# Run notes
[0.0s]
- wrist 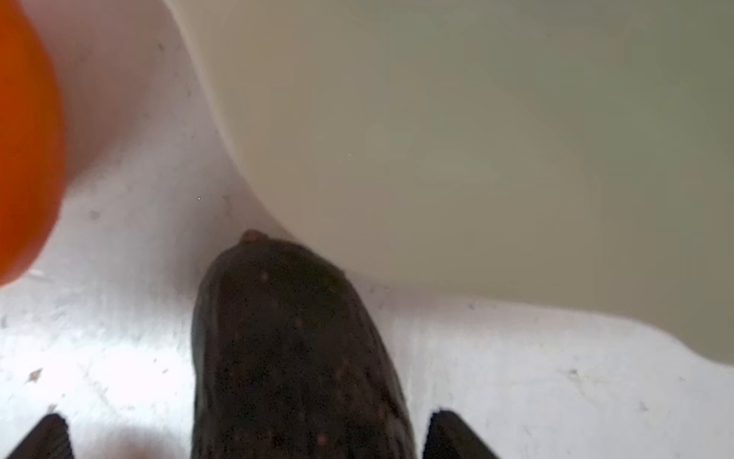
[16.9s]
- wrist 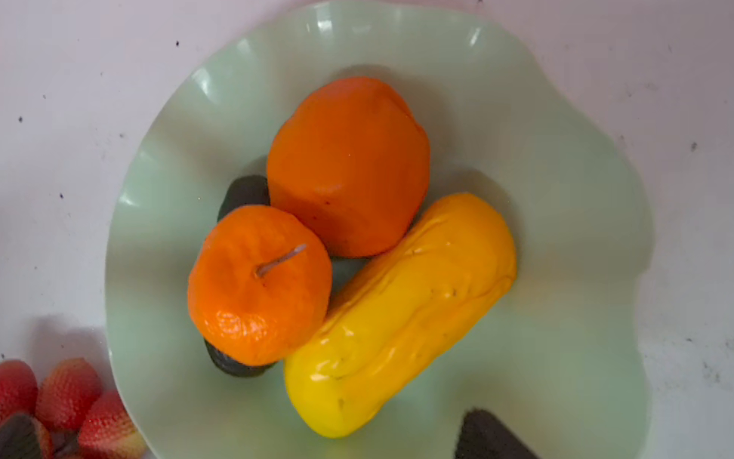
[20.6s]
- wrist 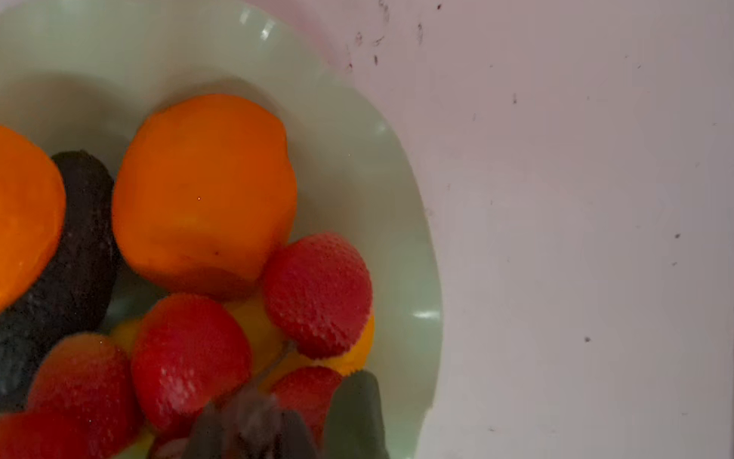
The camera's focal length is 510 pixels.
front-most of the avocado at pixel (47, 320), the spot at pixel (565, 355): The avocado at pixel (47, 320)
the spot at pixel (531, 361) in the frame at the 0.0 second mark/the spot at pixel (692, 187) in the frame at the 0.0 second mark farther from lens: The spot at pixel (531, 361) in the frame at the 0.0 second mark
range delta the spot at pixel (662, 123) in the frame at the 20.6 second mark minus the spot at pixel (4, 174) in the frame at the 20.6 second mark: 10.8 inches
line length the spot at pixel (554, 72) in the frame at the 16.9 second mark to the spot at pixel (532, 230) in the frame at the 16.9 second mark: 3.4 inches
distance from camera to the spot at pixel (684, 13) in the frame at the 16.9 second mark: 10.6 inches
